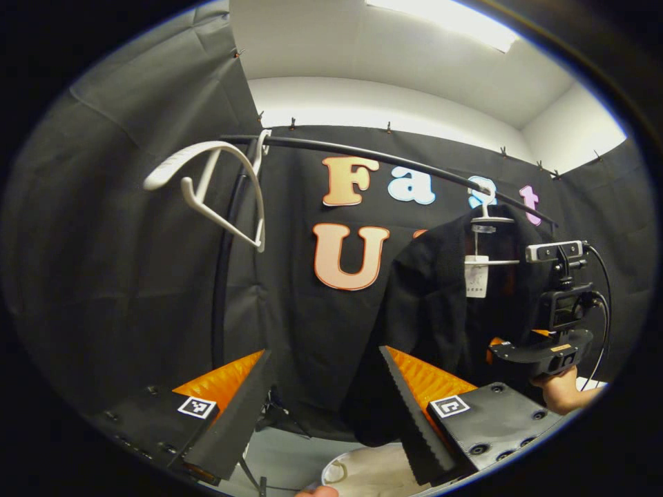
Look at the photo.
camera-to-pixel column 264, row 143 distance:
0.304 meters.
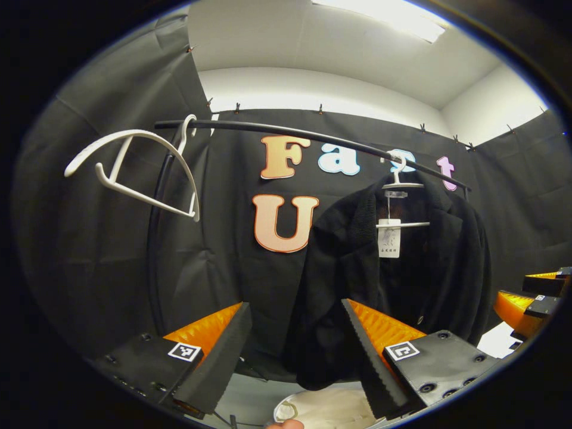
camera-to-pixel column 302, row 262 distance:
0.918 meters.
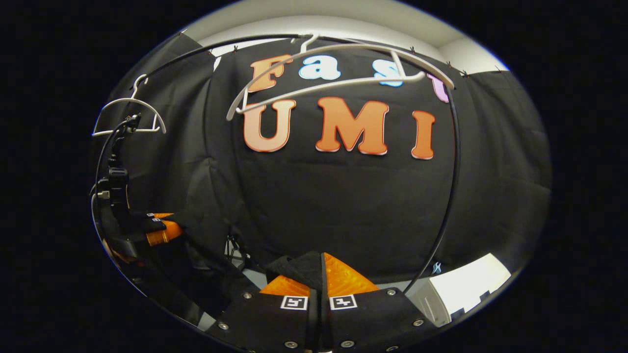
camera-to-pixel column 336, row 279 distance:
0.086 meters.
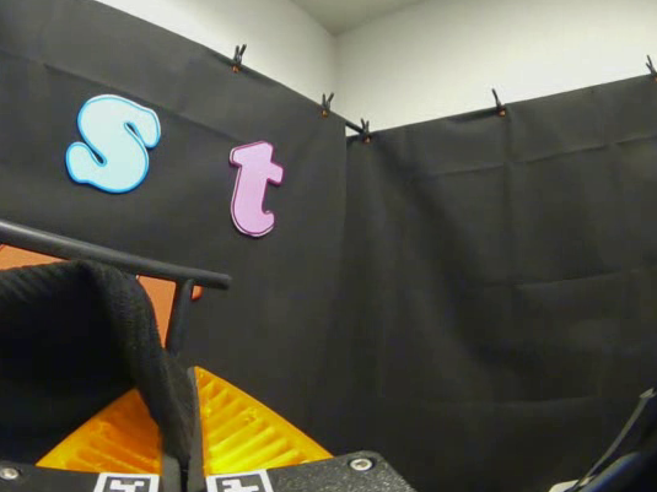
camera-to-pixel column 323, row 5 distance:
2.113 meters.
